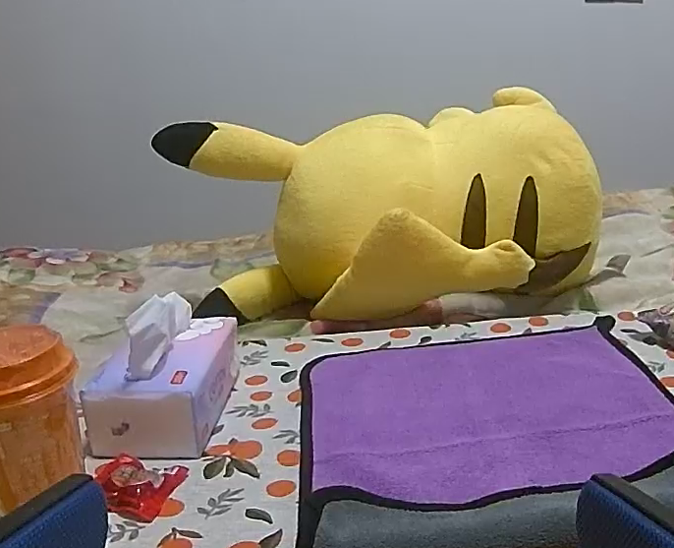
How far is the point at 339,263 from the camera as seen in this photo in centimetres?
79.8

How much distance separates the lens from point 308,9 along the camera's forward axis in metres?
1.787

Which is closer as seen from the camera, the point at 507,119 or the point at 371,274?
the point at 371,274

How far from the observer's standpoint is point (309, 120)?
6.145 feet

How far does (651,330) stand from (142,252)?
790 millimetres

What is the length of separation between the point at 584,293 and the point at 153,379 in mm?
547

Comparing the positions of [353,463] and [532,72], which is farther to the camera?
[532,72]

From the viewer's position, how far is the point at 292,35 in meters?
1.806

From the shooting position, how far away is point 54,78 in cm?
182.1

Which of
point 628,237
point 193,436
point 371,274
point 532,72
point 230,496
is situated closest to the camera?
point 230,496

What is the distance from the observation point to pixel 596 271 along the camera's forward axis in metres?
0.904

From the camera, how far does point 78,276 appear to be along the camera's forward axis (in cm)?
102.4

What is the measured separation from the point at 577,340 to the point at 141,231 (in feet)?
4.929

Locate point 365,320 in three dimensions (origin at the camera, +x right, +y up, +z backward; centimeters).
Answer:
(3.2, -5.1, -80.6)

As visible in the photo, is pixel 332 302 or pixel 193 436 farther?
pixel 332 302

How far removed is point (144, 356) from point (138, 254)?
65.7 cm

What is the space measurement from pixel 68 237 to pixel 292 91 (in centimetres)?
73.9

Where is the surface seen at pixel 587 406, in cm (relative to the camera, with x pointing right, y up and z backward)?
(19.6, -10.3, -54.4)

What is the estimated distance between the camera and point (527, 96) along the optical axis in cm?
89.2

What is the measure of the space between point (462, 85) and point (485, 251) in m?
1.191

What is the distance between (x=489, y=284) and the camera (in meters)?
0.782

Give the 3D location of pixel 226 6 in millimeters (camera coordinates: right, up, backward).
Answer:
(-284, 688, -1780)

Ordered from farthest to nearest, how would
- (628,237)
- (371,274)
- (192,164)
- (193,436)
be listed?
(628,237)
(192,164)
(371,274)
(193,436)
